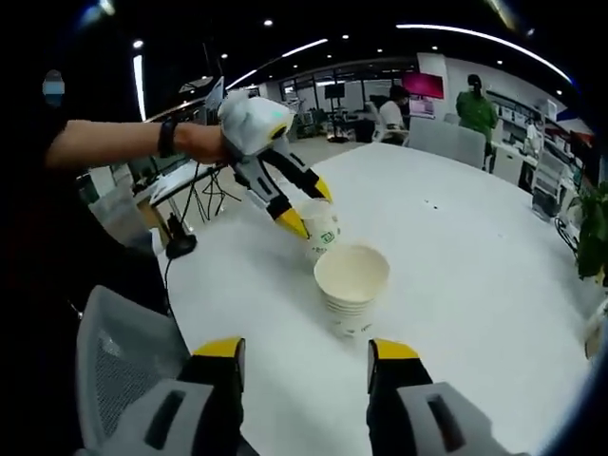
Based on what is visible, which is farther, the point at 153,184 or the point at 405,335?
the point at 153,184

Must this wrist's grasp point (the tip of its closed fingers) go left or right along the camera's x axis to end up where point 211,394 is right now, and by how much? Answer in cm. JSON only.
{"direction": "left", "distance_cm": 4.6}

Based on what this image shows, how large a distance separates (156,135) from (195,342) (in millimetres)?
333

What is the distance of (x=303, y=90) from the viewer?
4.318m

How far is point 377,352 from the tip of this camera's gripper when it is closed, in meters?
0.049

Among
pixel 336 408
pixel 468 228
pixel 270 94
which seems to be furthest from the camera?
pixel 270 94

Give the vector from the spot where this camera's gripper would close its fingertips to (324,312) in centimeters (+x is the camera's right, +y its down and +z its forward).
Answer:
(1.8, 4.3, 15.2)

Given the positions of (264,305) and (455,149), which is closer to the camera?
(264,305)

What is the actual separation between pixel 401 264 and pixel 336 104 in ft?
16.806

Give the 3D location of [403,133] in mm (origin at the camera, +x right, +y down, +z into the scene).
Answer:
(1077, -1215, 1742)

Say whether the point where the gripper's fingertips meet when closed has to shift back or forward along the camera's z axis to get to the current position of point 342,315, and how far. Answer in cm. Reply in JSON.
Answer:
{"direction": "forward", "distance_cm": 6.3}

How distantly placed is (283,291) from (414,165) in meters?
0.736

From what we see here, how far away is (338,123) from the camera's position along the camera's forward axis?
12.974ft

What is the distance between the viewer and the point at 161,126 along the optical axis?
0.690 ft

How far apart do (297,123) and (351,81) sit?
1843mm

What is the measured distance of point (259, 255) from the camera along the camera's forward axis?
0.401m

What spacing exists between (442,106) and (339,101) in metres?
2.445

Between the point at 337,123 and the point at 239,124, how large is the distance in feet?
15.467

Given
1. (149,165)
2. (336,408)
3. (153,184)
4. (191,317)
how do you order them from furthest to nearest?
1. (149,165)
2. (153,184)
3. (191,317)
4. (336,408)

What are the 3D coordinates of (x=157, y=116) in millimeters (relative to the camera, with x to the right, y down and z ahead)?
(-4068, -3544, 3503)

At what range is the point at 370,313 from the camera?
193mm

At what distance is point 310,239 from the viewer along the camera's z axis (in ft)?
0.874

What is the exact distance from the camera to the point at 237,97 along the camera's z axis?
0.520ft

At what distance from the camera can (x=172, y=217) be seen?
5.882 feet

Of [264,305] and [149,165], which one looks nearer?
[264,305]

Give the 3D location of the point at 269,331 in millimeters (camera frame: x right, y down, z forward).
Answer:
(-51, 125, 266)

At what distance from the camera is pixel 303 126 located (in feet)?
14.830
